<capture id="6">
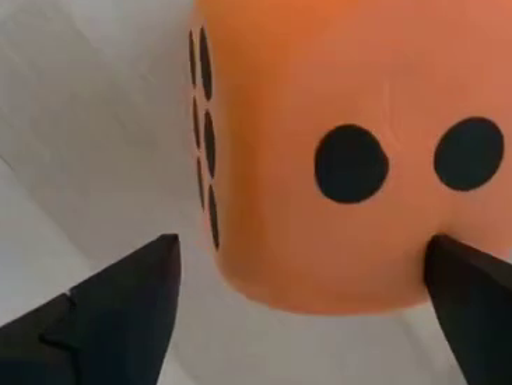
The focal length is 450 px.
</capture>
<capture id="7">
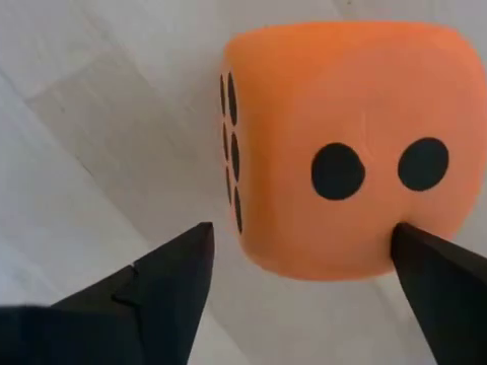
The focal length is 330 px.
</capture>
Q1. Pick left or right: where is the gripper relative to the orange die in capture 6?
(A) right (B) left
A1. B

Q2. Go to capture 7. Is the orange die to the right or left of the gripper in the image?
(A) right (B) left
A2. A

